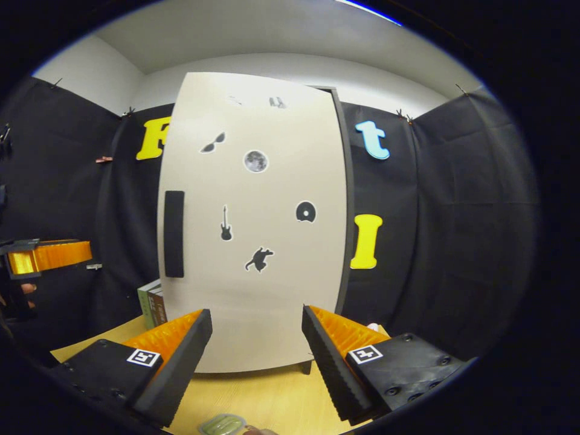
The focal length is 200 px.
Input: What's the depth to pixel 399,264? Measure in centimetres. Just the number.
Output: 83
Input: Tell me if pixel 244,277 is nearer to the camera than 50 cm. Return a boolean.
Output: True
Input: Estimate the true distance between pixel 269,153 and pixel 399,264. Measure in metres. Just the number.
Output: 0.86
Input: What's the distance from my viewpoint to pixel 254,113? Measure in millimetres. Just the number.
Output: 306
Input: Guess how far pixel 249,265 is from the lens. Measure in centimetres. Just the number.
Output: 30
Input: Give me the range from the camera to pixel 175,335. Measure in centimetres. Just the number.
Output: 8
